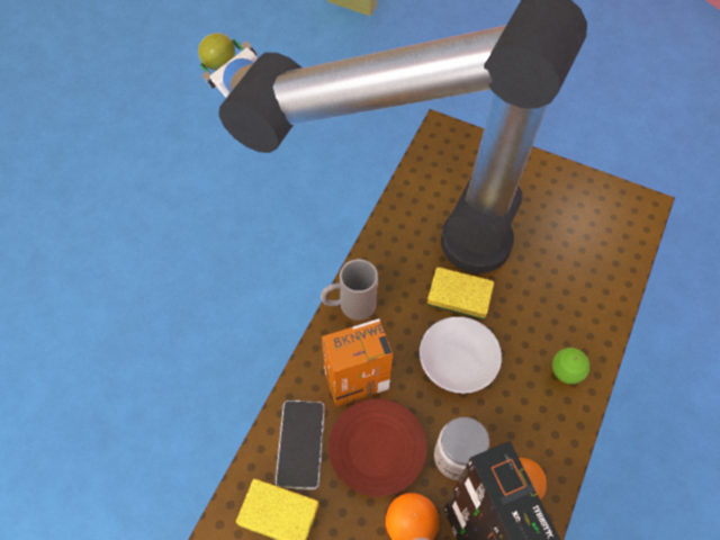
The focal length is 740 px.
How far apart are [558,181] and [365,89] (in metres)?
0.620

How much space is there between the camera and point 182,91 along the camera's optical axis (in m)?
2.820

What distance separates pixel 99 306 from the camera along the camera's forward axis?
7.792 feet

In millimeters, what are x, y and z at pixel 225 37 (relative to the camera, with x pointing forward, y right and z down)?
(1323, -240, -415)

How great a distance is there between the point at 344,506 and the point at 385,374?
224mm

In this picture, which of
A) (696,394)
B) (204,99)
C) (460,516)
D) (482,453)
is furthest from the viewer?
(204,99)

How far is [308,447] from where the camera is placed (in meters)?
1.241

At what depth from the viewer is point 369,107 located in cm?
107.7

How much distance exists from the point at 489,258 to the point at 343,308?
29.1 cm

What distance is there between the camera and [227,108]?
1.107 metres

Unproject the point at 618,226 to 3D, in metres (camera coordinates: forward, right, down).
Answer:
(1.468, 0.512, -0.086)

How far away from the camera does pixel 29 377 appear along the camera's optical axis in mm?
2257

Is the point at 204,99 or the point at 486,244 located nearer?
the point at 486,244

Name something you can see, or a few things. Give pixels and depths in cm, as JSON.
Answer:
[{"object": "bowl", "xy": [460, 354], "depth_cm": 132.8}, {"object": "phone", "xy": [300, 444], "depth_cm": 124.2}, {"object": "sponge", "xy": [460, 293], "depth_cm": 136.4}, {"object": "mug", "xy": [358, 281], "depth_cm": 136.6}]

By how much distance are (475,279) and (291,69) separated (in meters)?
0.519

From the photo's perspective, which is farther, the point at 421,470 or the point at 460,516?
the point at 421,470

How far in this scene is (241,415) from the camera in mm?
2203

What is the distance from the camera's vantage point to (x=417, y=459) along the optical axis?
48.20 inches
